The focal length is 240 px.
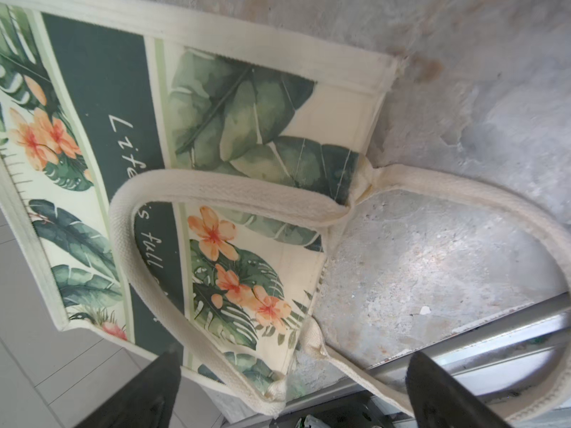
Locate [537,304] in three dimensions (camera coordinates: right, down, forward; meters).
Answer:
(0.153, 0.051, 0.137)

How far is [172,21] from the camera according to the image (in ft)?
0.362

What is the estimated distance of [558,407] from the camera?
147 mm

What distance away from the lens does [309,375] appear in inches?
10.55

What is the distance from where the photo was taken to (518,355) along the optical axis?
5.94 inches

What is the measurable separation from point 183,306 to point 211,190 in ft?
0.412

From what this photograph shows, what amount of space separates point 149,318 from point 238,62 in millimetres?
222

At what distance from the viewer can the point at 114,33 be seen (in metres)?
0.120

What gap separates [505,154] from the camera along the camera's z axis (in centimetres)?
12.3

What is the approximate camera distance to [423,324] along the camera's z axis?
7.04 inches

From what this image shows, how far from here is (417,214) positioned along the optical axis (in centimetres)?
15.5

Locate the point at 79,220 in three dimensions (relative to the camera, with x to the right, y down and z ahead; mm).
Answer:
(-162, 5, 194)

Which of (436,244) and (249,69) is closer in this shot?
(249,69)

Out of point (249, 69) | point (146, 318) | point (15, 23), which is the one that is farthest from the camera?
point (146, 318)

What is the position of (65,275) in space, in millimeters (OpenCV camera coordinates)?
(-205, 54, 228)

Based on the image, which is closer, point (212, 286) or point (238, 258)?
point (238, 258)

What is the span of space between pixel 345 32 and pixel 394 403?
0.276 meters

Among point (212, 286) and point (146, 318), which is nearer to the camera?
point (212, 286)

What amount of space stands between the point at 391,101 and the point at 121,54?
0.474 ft

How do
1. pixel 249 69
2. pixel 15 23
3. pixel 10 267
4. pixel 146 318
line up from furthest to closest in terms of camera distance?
1. pixel 10 267
2. pixel 146 318
3. pixel 15 23
4. pixel 249 69

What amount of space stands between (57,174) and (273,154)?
0.166 metres

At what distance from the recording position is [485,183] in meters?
0.132

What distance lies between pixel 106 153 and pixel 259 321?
0.152 meters
